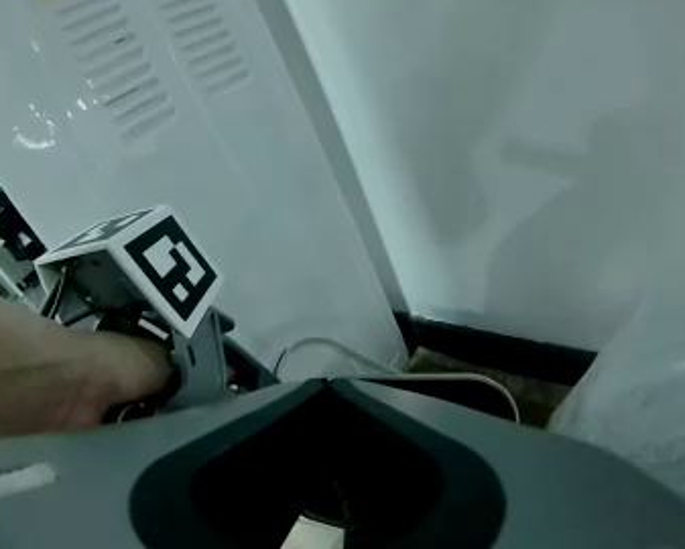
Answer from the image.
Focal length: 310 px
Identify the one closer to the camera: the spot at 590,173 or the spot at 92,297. the spot at 92,297
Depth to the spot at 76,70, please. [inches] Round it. The depth is 6 in.
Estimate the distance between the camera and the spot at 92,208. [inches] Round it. 8 in from the camera.
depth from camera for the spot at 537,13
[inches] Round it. Its depth is about 6 in.
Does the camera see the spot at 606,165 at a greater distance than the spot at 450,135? No.
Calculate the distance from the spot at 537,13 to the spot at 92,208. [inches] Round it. Somewhere around 14 in.
